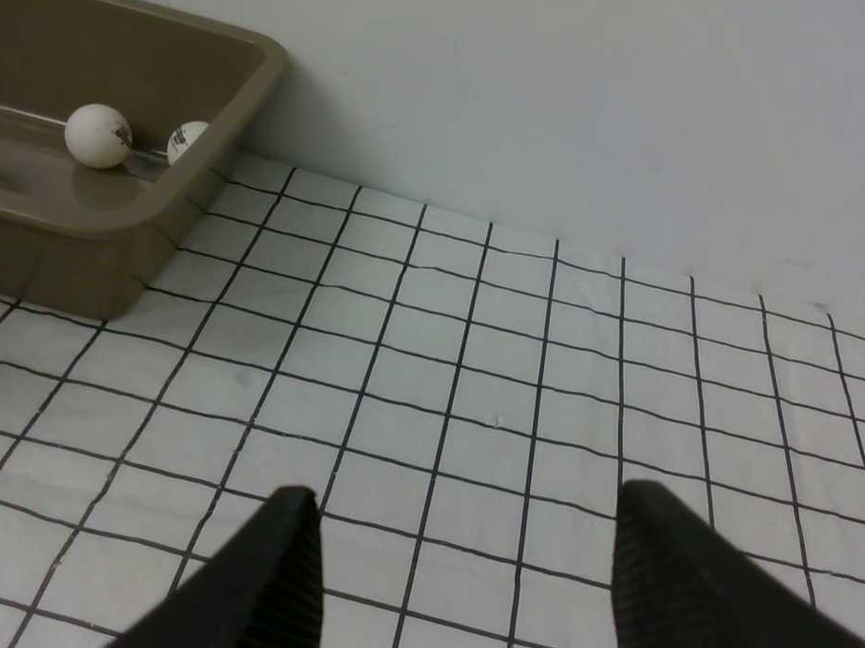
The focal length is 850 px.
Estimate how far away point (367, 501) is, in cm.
40.6
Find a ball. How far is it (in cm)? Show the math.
Position in the image: (97, 128)
Opposite edges: (98, 104), (98, 168)
Size in pixels = 168 - 104 = 64 px
Actual size ≈ 3.9 cm
Depth = focal length * actual size / size in pixels = 850 * 3.9 / 64 = 51.8 cm
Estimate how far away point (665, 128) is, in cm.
52.8
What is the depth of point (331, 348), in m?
0.477
